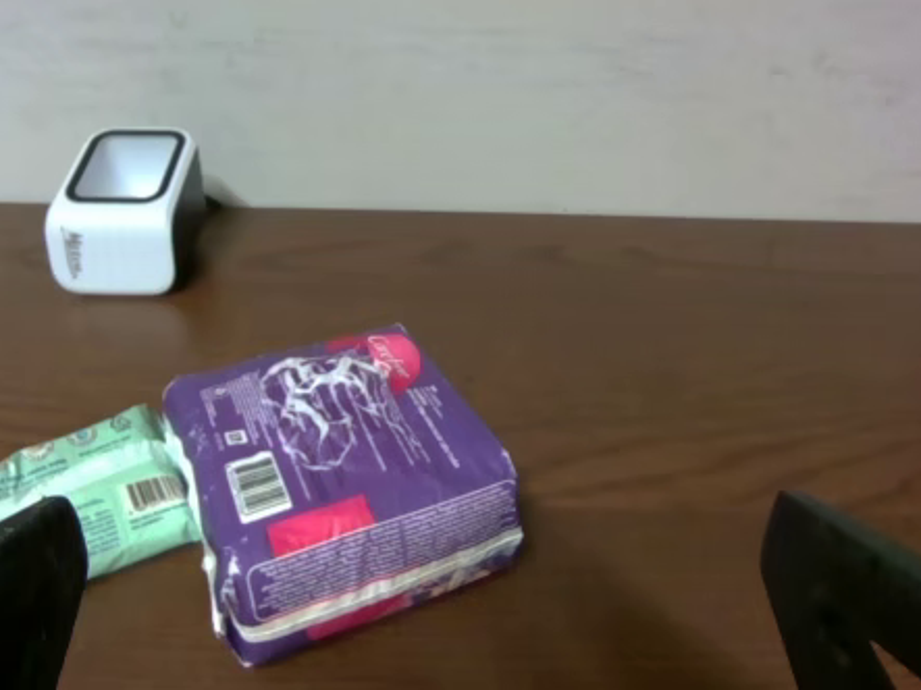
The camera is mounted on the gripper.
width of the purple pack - 114 mm
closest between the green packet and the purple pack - the purple pack
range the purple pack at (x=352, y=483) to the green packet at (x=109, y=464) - 116 mm
